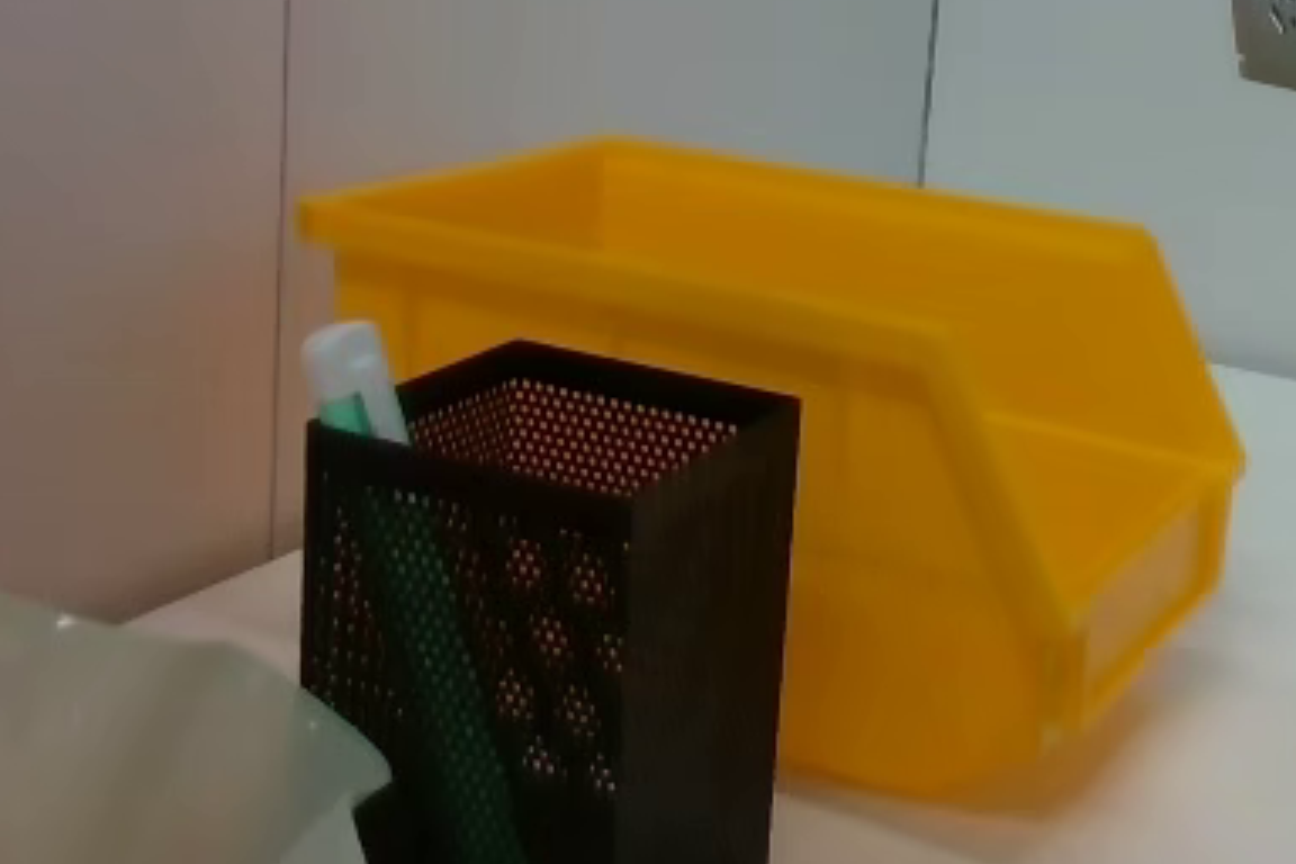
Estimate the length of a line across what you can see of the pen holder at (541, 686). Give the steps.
Physical size ≈ 9.6 cm
Edges: (303, 651), (782, 667)
Size in the image = √((782 − 303)² + (667 − 651)²) = 479 px
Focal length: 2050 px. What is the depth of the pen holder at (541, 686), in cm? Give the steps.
Depth = focal length × physical size ÷ size in the image = 2050 × 9.6 ÷ 479 = 41.1 cm
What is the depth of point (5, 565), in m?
0.53
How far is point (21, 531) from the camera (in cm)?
52.9
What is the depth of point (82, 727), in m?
0.41
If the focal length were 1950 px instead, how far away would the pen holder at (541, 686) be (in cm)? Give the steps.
Depth = focal length × physical size ÷ size in the image = 1950 × 9.6 ÷ 479 = 39.1 cm
